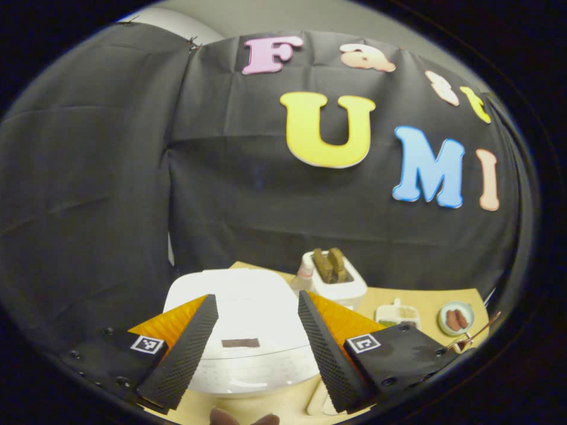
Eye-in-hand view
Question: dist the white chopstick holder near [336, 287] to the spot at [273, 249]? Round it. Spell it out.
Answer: thirty-nine centimetres

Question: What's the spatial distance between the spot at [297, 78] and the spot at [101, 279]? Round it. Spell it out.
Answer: one hundred nineteen centimetres

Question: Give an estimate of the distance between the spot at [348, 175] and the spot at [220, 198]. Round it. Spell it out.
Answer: fifty centimetres

